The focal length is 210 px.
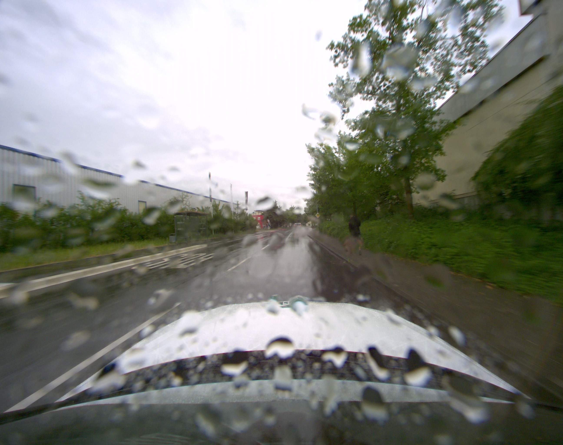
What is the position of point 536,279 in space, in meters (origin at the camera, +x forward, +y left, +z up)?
(3.63, -4.32, -0.99)

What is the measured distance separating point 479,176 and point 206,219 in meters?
23.3

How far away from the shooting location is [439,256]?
5.80 metres

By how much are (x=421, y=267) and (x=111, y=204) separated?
1803 centimetres

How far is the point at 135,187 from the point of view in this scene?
64.4 feet

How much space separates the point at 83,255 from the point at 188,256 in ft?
15.0

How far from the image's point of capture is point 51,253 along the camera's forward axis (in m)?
9.15

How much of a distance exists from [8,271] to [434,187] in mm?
20112

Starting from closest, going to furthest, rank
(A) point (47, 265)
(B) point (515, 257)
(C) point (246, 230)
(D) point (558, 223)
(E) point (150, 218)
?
(B) point (515, 257) < (D) point (558, 223) < (A) point (47, 265) < (E) point (150, 218) < (C) point (246, 230)

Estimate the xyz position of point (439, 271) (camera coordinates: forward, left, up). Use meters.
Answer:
(5.53, -4.05, -1.29)

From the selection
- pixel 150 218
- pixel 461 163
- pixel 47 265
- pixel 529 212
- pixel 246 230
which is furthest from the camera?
pixel 246 230

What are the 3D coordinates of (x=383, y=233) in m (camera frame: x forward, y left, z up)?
(10.04, -4.67, -0.60)

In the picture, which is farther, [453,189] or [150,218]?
[150,218]

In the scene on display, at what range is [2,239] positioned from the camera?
9.16 m

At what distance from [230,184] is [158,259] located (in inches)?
885

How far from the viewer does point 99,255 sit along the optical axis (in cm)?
1038

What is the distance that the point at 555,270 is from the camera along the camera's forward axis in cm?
354

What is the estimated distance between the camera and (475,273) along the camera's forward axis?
475cm

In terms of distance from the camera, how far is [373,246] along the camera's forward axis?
33.1 ft

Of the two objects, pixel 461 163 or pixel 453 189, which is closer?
pixel 453 189

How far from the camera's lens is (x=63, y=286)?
6177 mm

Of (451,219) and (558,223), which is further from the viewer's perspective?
(451,219)

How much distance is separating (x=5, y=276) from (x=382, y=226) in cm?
1564
